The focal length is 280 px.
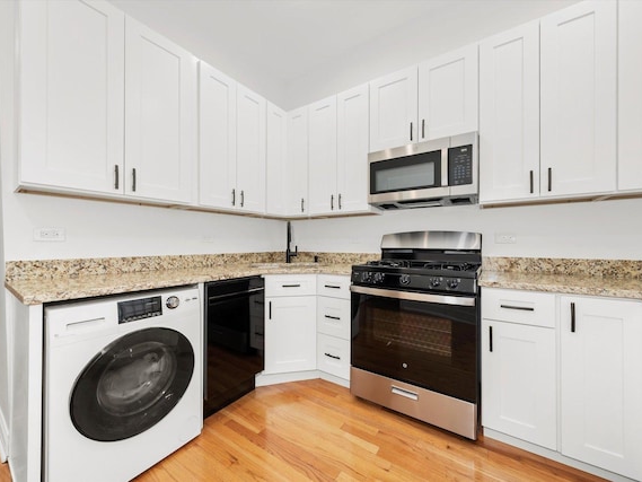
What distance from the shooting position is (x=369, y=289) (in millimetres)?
1994

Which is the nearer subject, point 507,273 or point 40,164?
point 40,164

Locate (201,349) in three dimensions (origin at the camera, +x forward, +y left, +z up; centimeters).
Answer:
(179, 74, -68)

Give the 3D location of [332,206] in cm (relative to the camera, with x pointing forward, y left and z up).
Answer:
(264, -11, 33)

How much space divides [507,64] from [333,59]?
191cm

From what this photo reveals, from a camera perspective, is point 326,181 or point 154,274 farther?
point 326,181

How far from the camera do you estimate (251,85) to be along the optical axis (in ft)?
10.6

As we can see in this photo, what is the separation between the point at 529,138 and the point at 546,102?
22 cm

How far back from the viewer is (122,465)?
1378 mm

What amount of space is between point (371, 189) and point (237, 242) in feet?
4.77

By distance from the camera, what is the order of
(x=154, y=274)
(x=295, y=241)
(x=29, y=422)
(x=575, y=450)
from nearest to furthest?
1. (x=29, y=422)
2. (x=575, y=450)
3. (x=154, y=274)
4. (x=295, y=241)

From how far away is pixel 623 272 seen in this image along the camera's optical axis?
5.63 ft

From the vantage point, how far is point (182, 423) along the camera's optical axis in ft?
5.41

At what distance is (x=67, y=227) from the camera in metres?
1.82

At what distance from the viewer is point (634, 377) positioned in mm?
1253

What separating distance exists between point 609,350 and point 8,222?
319 centimetres

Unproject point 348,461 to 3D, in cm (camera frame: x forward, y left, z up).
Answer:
(153, -15, -120)

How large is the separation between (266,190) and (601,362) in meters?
2.58

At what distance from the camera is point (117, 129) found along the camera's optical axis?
173 cm

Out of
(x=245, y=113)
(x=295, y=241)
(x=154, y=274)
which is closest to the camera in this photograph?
(x=154, y=274)

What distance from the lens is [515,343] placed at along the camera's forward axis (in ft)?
5.08

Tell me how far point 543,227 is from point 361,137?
157 centimetres

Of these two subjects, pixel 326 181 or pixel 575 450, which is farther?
pixel 326 181
